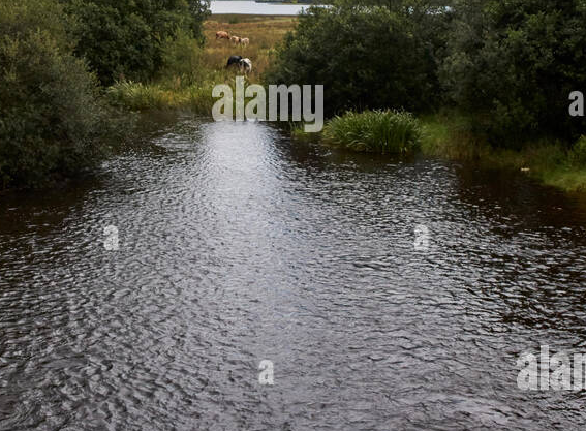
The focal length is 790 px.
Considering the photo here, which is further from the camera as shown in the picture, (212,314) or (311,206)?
(311,206)

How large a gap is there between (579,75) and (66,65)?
2016cm

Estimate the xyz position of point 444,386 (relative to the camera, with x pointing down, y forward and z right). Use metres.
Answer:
(2.99, 14.30, 2.68)

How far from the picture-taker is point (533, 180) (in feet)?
105

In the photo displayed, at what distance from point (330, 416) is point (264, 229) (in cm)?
1202

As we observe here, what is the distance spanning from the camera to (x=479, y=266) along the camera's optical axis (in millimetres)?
21189

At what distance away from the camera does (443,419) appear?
1312 centimetres

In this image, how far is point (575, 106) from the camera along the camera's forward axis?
3258 cm

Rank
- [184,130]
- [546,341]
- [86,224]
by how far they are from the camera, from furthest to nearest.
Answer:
[184,130], [86,224], [546,341]

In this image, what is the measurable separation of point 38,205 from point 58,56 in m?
6.30

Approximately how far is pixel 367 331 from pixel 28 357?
268 inches

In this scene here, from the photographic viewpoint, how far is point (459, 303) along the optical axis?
18416 millimetres

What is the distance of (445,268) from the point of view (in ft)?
69.0

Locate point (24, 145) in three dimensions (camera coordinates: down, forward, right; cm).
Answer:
(-262, 2876, -999)

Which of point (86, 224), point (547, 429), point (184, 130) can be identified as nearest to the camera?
point (547, 429)

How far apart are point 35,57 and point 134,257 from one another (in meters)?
11.3

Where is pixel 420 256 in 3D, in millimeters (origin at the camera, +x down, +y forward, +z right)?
(1113, 21973, 3496)

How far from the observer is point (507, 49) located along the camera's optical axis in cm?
3223

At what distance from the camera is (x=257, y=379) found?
47.4 ft

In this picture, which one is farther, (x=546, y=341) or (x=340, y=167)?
(x=340, y=167)

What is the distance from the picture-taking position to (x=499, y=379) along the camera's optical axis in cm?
1453

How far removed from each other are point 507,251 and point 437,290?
167 inches

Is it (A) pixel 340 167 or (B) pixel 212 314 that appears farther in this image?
(A) pixel 340 167
